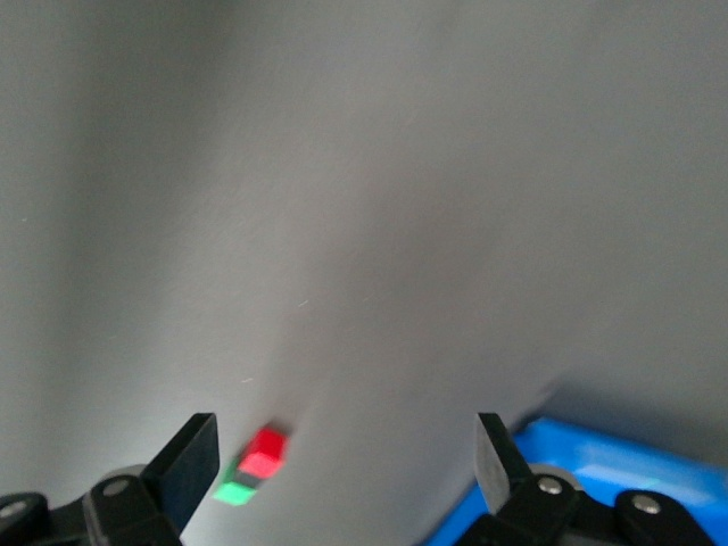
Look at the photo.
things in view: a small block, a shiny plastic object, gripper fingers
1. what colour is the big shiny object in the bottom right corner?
bright blue
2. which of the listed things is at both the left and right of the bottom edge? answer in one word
fingers
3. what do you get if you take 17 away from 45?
it's 28
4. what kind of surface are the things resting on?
a plain grey surface
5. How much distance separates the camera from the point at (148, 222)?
380 mm, roughly.
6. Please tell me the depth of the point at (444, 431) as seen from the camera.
Maybe 524 mm.
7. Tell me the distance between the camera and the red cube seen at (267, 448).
507 mm, roughly.
